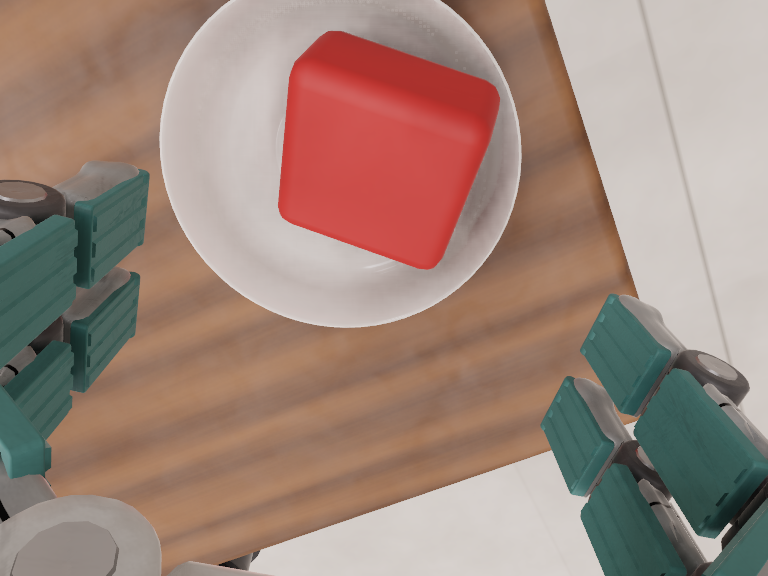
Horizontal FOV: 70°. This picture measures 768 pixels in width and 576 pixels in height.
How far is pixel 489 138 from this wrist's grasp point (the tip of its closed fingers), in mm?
115

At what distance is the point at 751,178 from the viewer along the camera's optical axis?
1.16 m

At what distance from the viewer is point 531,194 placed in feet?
1.08

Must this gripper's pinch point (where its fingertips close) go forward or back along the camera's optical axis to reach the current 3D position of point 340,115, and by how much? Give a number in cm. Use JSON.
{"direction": "forward", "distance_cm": 8.1}

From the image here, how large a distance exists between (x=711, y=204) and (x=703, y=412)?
1274mm

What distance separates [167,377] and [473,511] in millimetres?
1416

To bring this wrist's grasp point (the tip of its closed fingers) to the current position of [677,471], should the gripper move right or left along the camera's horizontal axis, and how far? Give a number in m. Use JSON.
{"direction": "right", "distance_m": 0.062}

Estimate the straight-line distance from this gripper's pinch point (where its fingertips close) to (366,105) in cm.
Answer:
11.1

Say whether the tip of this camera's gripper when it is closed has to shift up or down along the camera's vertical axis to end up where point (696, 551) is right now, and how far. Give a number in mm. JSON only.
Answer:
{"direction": "down", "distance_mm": 47}

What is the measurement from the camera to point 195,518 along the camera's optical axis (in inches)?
17.99

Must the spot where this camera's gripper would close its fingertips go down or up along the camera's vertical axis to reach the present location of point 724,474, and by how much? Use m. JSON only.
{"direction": "down", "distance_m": 0.026}

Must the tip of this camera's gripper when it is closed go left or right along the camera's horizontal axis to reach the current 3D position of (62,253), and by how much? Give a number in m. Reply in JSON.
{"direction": "left", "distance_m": 0.053}

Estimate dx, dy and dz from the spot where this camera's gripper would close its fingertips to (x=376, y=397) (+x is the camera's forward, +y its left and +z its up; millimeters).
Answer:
(250, 1, -73)

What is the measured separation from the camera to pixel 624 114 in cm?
110.0

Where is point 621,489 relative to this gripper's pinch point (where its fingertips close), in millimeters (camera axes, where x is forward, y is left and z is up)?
(-26, -58, -39)

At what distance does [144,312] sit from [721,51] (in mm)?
1155

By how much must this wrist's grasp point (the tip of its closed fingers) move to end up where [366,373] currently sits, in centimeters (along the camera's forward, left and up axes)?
(24.1, 0.8, -5.4)

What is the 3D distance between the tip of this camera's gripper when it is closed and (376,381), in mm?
251

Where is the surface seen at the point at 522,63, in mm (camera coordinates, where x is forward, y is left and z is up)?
(297, -75, 122)

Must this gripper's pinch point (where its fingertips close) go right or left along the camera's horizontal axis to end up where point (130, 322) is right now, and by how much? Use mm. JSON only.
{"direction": "left", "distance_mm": 63}
